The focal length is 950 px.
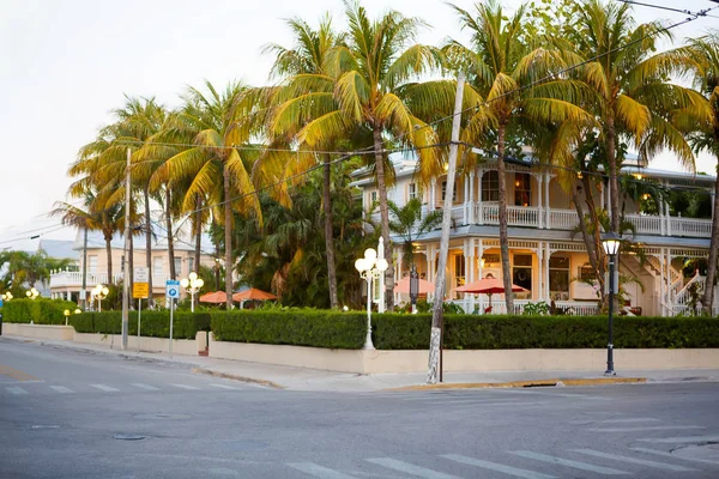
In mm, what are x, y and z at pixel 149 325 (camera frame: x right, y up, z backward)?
(-9645, -3929, -43500)

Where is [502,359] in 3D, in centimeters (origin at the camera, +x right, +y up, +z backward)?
(427, -359, -2831)

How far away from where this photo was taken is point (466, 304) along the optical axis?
3753 cm

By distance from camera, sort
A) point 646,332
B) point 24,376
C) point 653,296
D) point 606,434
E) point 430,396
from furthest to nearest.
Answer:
point 653,296 → point 646,332 → point 24,376 → point 430,396 → point 606,434

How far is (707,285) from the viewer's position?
3419 cm

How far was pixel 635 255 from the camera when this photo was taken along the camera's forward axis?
1628 inches

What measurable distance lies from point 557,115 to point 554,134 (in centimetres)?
277

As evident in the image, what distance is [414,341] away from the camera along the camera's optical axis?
1075 inches

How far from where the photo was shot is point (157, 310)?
145 ft

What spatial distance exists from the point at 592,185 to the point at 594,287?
4606 mm

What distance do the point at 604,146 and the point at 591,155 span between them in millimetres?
858

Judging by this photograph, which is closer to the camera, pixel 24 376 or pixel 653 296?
pixel 24 376

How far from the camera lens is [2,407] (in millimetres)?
16406

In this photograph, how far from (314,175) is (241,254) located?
6.67 metres

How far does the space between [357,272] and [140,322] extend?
35.7ft

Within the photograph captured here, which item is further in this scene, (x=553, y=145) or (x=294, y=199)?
(x=294, y=199)

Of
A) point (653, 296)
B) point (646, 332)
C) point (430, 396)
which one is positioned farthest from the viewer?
point (653, 296)

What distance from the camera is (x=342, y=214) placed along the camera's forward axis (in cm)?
4819

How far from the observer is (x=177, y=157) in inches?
1539

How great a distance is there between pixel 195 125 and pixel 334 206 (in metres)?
9.46

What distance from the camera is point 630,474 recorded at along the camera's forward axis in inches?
396

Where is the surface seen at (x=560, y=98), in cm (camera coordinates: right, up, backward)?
(681, 478, -3219)

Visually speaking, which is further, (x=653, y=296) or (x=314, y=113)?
(x=653, y=296)
